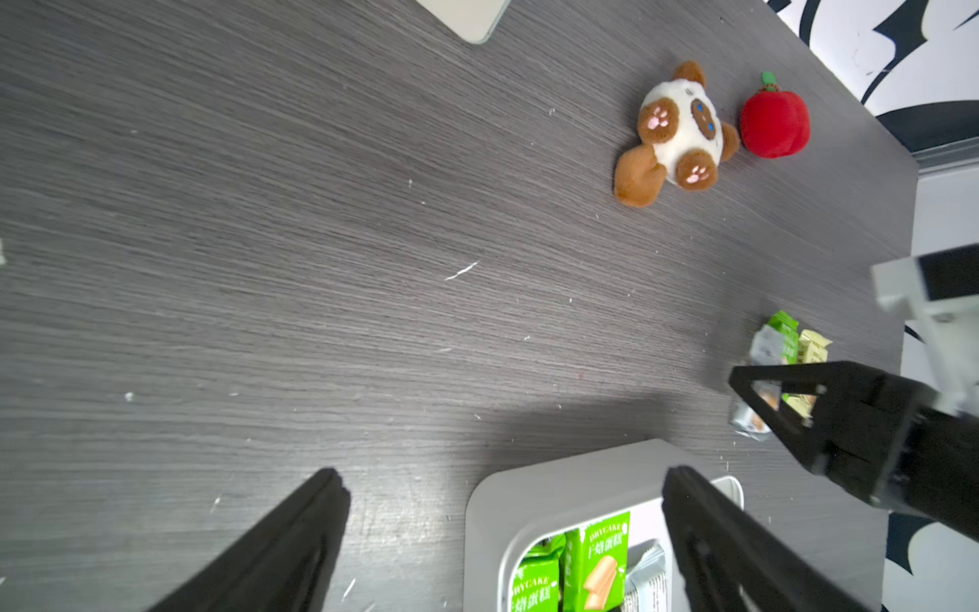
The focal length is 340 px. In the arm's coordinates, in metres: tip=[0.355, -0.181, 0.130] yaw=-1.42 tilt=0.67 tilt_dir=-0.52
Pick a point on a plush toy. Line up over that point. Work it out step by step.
Plush toy: pixel (688, 141)
Where the gripper would land: (406, 398)
Offset right in the picture ~ 0.191 m
Offset up in the picture ~ 0.161 m
Picture right, in the arm's axes = (cos(yaw), sin(yaw)) = (cos(-1.42), sin(-1.42)) = (0.150, -0.989)
Picture up, in the arm's axes = (-sin(yaw), cos(yaw)) = (0.989, 0.150)
Move = offset right * picture right + offset up * picture up = 0.191 * (0.150, -0.989) + 0.161 * (0.989, 0.150) = (0.188, -0.165) m
Target = tip + move = (0.355, -0.181) + (0.188, -0.165) = (0.543, -0.346) m
Distance to move = sqrt(0.188**2 + (-0.165)**2) = 0.250 m
Already lined up (within 0.02 m)? 0.250 >= 0.02, so no
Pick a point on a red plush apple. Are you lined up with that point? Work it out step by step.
Red plush apple: pixel (776, 113)
Where the gripper would land: (406, 398)
Offset right in the picture ~ 0.319 m
Offset up in the picture ~ 0.213 m
Picture right, in the arm's axes = (cos(yaw), sin(yaw)) = (cos(-1.42), sin(-1.42)) = (0.150, -0.989)
Picture up, in the arm's axes = (-sin(yaw), cos(yaw)) = (0.989, 0.150)
Move = offset right * picture right + offset up * picture up = 0.319 * (0.150, -0.989) + 0.213 * (0.989, 0.150) = (0.259, -0.284) m
Target = tip + move = (0.355, -0.181) + (0.259, -0.284) = (0.614, -0.465) m
Distance to move = sqrt(0.259**2 + (-0.284)**2) = 0.384 m
Lined up (within 0.02 m)? 0.384 >= 0.02, so no
